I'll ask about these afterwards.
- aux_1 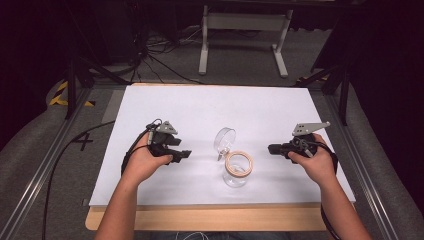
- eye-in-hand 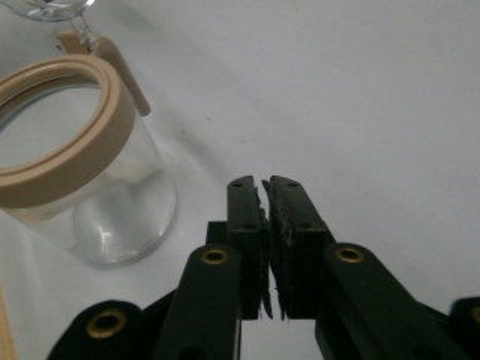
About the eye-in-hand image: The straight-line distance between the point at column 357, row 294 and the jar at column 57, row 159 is 12 cm.
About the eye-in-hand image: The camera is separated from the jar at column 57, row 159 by 12 cm.
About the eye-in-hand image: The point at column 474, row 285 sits 16 cm from the camera.
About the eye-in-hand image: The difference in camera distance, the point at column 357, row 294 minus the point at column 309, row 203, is -3 cm.
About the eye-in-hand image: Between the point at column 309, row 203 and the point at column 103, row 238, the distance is 13 cm.
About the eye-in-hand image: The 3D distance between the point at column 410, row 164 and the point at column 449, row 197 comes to 3 cm.
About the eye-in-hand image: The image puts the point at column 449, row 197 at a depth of 19 cm.
